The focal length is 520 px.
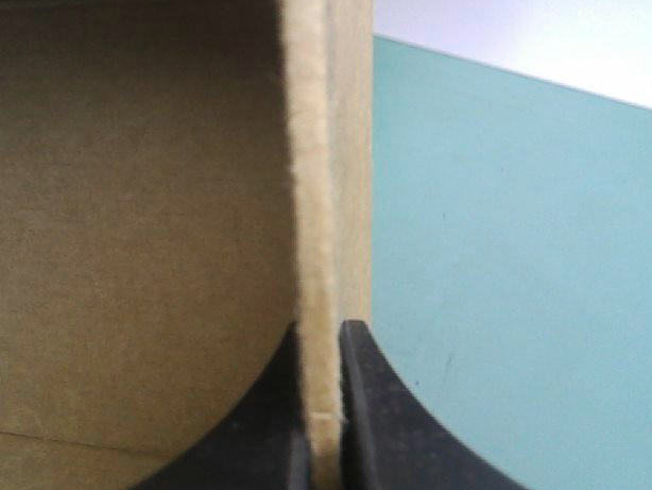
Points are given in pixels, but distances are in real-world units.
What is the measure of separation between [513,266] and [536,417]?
0.143m

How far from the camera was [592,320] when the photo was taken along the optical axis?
0.511 meters

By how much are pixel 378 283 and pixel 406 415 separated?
438 mm

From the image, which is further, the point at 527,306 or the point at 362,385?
the point at 527,306

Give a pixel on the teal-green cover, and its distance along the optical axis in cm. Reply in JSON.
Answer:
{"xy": [513, 288], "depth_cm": 52.2}

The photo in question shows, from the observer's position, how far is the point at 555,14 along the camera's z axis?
2.135 feet

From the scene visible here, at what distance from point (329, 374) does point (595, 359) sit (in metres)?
0.477

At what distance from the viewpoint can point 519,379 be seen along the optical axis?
1.585ft

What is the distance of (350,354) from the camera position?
102mm

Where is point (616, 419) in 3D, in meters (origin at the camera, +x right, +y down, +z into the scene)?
(0.254, 0.152, 0.472)

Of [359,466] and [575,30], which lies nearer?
[359,466]

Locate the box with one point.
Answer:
(142, 202)

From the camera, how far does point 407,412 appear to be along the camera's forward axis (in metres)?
0.083

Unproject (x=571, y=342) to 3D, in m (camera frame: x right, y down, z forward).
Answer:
(0.229, 0.091, 0.500)

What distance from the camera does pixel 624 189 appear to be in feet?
1.896

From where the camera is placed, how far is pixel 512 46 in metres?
0.659

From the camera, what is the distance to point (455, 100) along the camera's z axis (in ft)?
2.048

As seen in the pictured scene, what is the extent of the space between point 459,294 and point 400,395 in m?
0.444

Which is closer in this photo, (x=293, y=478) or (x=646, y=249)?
(x=293, y=478)
